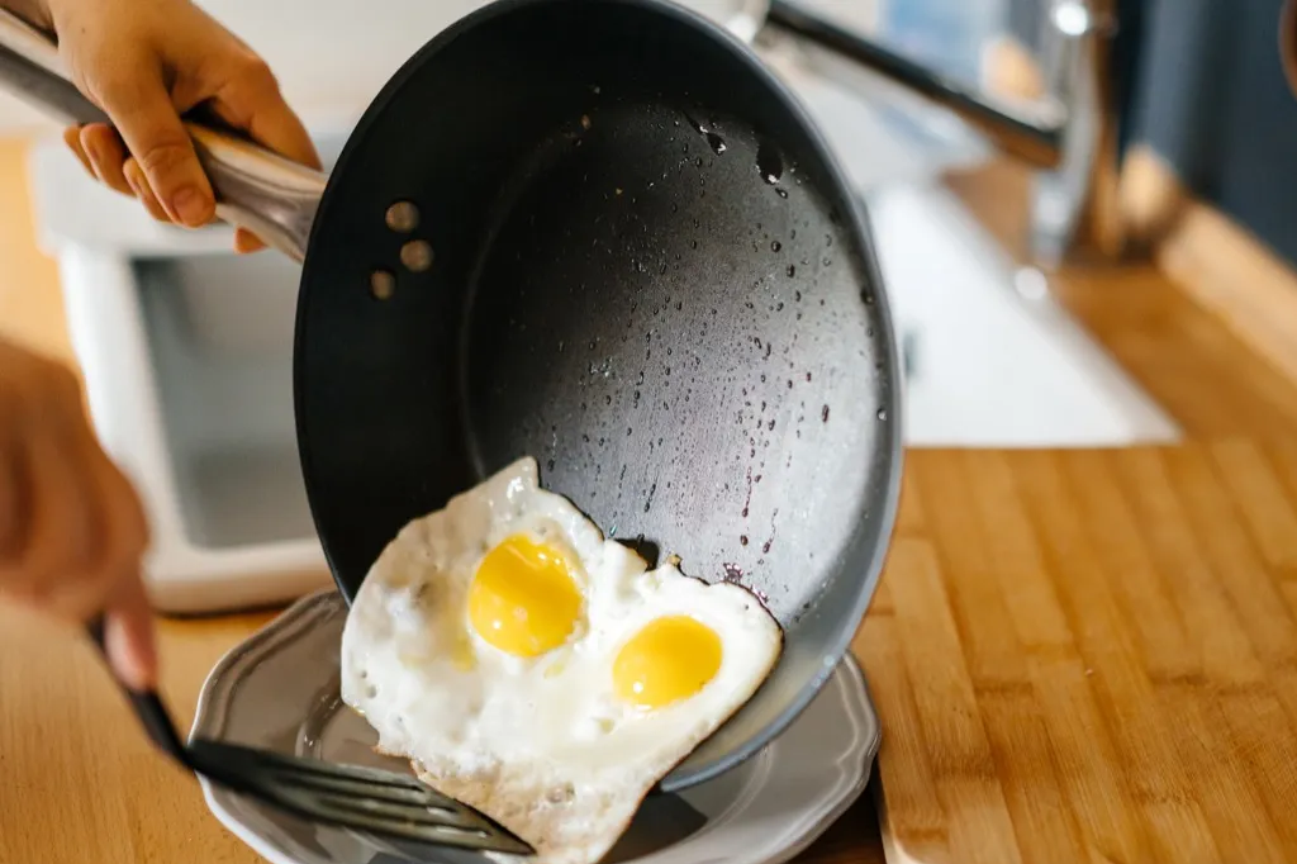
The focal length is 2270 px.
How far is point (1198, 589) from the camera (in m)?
0.976
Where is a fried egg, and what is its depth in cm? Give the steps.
Pixel: (542, 664)
Opposite edges: (351, 607), (725, 718)
Apparent size = √((725 - 351)² + (718 - 607)²) = 390 px
True size ≈ 14.8 cm
Depth = focal length × true size / apparent size = 2270 × 14.8 / 390 = 86.1 cm
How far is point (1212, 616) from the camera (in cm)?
95.8
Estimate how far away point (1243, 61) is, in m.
1.298
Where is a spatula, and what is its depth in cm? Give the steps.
Pixel: (322, 784)
Opposite edges: (91, 639), (530, 854)
Apparent size = √((530 - 91)² + (854 - 639)²) = 489 px
True size ≈ 17.1 cm
Depth = focal length × true size / apparent size = 2270 × 17.1 / 489 = 79.4 cm
